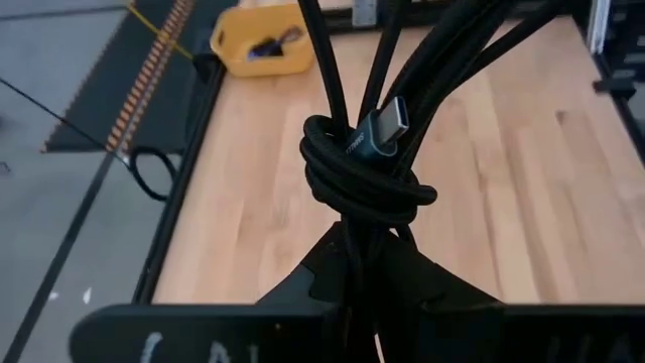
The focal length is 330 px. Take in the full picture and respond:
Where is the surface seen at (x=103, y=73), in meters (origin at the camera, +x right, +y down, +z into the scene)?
(-1.530, -0.769, 2.228)

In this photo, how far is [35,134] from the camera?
202.2cm

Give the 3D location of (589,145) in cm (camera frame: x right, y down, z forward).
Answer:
(41.3, -6.1, 50.5)

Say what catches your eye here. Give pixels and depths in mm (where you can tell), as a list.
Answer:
- black USB-C cable (368, 165)
- grey USB-C plug (383, 127): 79 mm

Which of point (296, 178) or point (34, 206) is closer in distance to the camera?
point (296, 178)

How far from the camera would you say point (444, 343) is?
0.160 feet

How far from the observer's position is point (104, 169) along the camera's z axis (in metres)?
1.781

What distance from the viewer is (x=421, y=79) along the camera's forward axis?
3.04 inches

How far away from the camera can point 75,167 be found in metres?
1.824

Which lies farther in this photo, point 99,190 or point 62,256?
point 99,190

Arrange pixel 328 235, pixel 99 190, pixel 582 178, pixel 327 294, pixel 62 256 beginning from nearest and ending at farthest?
pixel 327 294 → pixel 328 235 → pixel 582 178 → pixel 62 256 → pixel 99 190

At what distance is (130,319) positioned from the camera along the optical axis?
0.035 m

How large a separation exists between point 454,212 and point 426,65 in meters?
0.446

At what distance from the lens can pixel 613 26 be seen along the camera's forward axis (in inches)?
26.08

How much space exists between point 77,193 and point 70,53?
1.362 m

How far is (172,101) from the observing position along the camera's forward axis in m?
1.964

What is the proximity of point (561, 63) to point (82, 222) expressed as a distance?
6.544ft

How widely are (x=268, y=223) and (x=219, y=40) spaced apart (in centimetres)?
41.5
